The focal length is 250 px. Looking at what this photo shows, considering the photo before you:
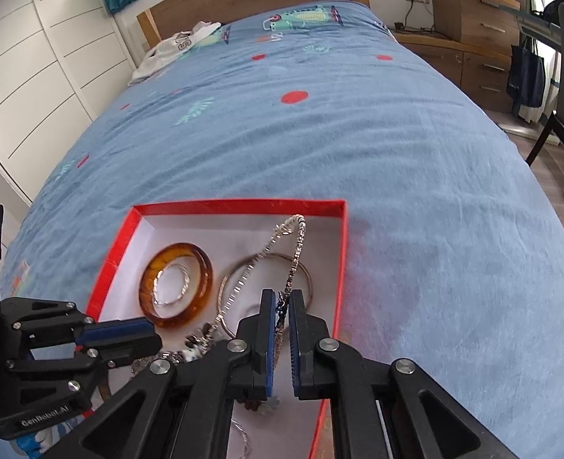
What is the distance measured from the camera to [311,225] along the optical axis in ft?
0.570

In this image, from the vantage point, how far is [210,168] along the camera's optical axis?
27.8cm

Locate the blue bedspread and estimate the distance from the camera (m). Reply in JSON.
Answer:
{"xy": [394, 160], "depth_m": 0.212}

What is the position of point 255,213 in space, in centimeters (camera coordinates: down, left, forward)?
(-1.2, 1.9, 18.2)

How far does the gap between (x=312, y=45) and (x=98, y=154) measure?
0.659 meters

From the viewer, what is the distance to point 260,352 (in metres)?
0.075

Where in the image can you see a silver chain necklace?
[299,244]

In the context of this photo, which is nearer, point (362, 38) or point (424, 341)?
point (424, 341)

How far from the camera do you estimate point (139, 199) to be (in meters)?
0.279

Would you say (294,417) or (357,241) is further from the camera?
(357,241)

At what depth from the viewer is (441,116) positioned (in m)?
0.248

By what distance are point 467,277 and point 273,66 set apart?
0.576 meters

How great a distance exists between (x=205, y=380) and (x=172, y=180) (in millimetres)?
273

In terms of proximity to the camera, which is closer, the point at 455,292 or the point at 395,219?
the point at 455,292

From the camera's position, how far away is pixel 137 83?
1.057m

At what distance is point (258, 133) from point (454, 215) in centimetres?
24.3

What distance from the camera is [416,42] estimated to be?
886mm

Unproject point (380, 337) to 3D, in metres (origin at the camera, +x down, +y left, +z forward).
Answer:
(0.064, -0.059, 0.129)

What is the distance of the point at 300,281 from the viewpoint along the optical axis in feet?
0.549
